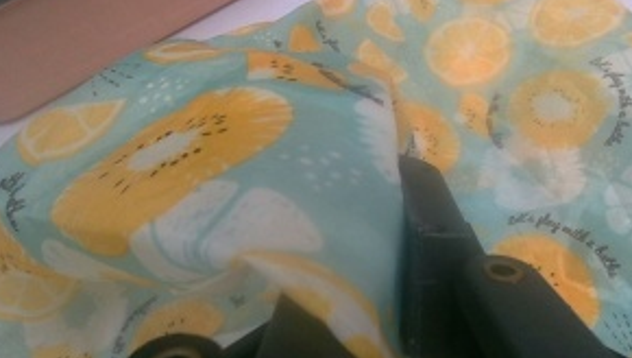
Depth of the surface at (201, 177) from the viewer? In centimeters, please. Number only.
8.7
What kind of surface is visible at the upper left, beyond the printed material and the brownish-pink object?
A plain, pale surface
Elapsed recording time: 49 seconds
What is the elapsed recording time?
The elapsed recording time is 49 seconds.
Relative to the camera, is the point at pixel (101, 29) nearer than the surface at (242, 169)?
no
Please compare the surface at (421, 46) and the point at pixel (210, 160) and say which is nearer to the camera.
point at pixel (210, 160)
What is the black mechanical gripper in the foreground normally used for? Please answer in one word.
Grasping
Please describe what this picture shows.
A black gripper is positioned at a piece of teal fabric-like material printed with orange and yellow fruit slices, white shapes and dark lettering.
